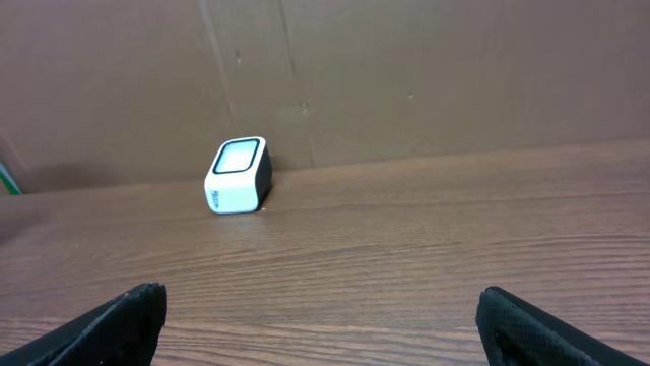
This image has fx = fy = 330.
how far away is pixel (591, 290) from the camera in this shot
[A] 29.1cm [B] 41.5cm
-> A
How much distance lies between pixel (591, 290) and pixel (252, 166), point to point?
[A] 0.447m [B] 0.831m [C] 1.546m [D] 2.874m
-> A
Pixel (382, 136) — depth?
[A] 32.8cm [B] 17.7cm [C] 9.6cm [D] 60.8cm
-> D
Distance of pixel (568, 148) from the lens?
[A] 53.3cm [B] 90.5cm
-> A
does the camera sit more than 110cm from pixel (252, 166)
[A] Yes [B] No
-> B
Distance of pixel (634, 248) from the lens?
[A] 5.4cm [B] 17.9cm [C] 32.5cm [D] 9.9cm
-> C
